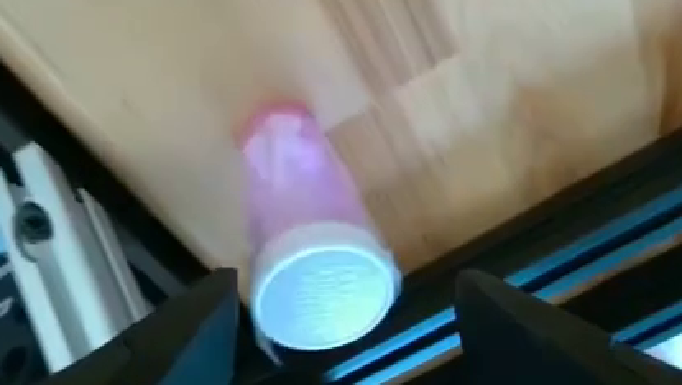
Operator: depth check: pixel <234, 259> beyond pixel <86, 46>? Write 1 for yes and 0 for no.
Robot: 1
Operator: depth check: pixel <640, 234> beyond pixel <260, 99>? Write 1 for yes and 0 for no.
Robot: 1
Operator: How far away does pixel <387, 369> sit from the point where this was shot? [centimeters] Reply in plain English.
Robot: About 17.8cm.
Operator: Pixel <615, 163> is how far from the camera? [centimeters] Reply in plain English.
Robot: It's about 17.4cm away.
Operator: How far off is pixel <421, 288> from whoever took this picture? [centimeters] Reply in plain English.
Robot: 17.7cm, roughly.
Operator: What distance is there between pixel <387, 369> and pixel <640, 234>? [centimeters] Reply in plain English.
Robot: Straight line: 8.9cm.
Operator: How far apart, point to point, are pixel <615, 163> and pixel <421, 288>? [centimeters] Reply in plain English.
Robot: The distance is about 7.3cm.
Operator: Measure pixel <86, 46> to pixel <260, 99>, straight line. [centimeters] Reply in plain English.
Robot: 4.4cm or so.
